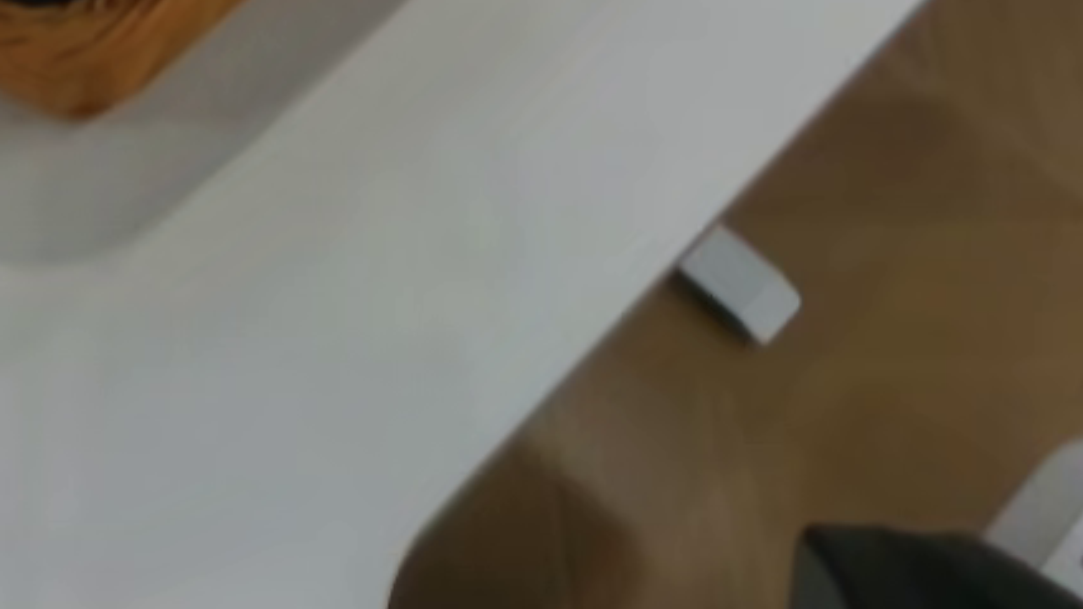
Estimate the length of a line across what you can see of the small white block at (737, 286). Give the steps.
True size ≈ 7.2 cm
Edge pixels: (717, 310), (764, 257)
Apparent size = √((764 - 717)² + (310 - 257)²) = 71 px
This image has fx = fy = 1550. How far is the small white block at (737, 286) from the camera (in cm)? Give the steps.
Depth = focal length × true size / apparent size = 1550 × 7.2 / 71 = 157.2 cm
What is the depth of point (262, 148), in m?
0.49
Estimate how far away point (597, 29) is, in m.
0.52
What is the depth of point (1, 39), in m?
0.37
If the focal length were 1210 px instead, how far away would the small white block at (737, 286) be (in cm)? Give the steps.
Depth = focal length × true size / apparent size = 1210 × 7.2 / 71 = 122.7 cm
